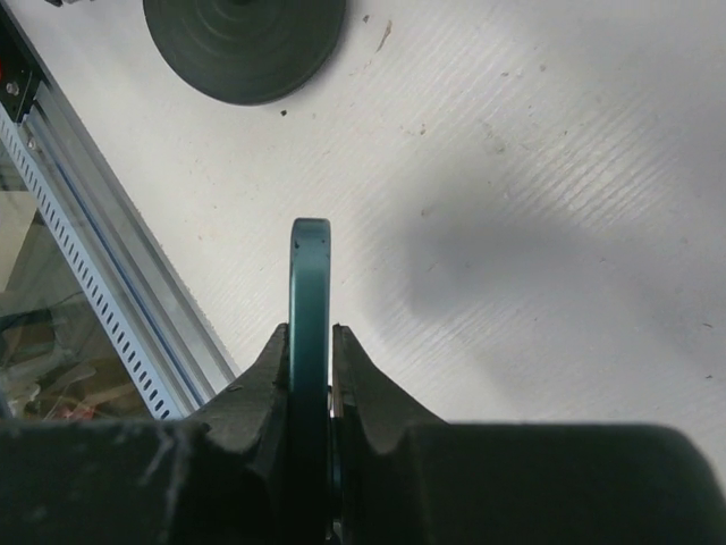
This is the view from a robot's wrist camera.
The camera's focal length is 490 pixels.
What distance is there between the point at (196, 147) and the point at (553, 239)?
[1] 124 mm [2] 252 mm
2
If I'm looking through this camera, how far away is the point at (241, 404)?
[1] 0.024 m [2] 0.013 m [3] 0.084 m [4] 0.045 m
3
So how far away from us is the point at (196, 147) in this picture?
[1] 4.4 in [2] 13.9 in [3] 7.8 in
2
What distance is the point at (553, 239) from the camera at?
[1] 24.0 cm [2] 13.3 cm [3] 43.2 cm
1
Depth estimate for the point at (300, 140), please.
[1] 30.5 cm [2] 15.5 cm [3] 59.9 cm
1
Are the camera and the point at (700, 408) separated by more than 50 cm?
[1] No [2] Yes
1
